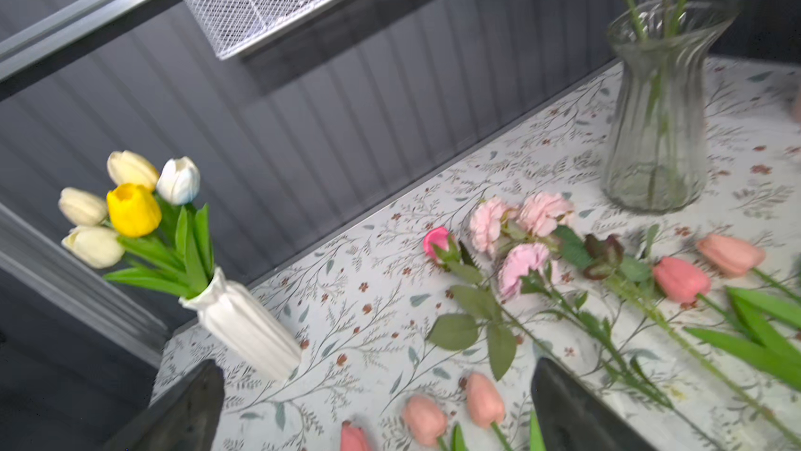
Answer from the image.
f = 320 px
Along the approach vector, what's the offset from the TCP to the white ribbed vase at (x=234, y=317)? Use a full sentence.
The fingertips would draw even with the white ribbed vase at (x=234, y=317) after a forward move of 21.1 cm.
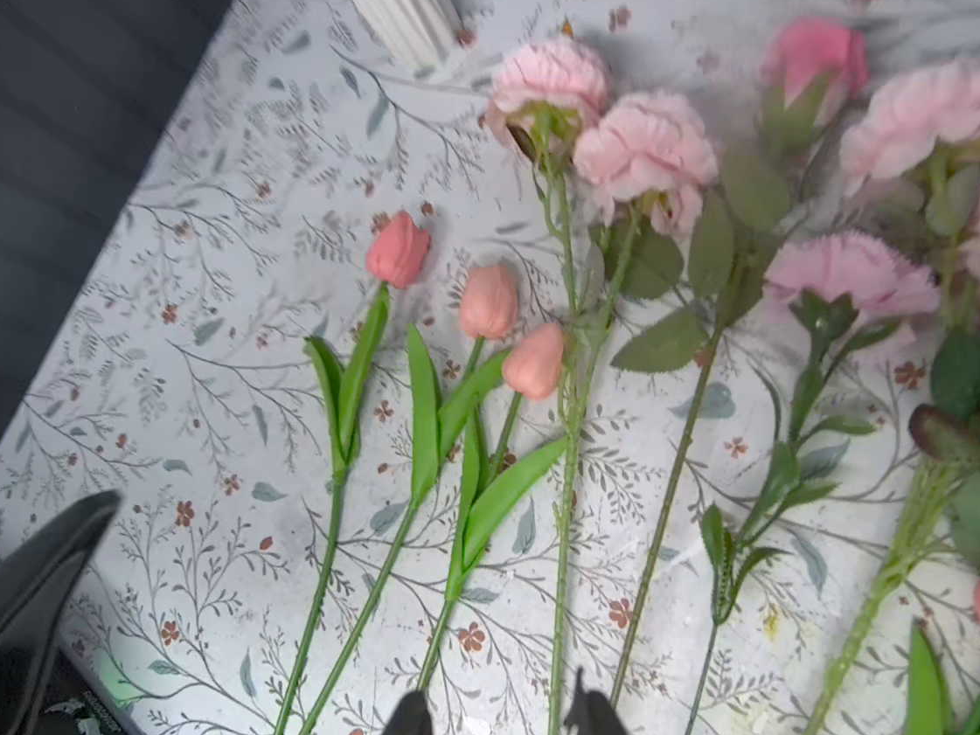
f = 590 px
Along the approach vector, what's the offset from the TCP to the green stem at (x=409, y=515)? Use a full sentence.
The fingertips would draw even with the green stem at (x=409, y=515) after a forward move of 23.2 cm.
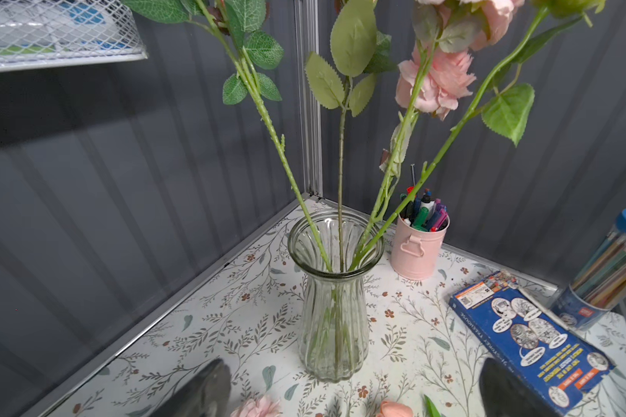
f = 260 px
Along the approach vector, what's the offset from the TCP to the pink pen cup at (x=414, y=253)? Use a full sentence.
The fingertips would draw even with the pink pen cup at (x=414, y=253) after a forward move of 32.9 cm.
